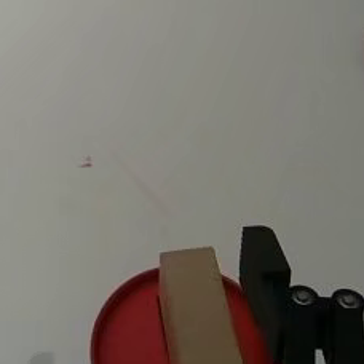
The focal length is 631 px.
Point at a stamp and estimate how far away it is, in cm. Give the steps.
Position in the image: (201, 321)
Edges: (164, 330), (230, 318)
Size in the image = √((230 - 164)² + (330 - 318)²) = 67 px
True size ≈ 2.0 cm
Distance = focal length · true size / size in the image = 631 · 2.0 / 67 = 18.8 cm
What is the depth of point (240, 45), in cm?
34.4
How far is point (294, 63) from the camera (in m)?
0.331
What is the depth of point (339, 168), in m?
0.282
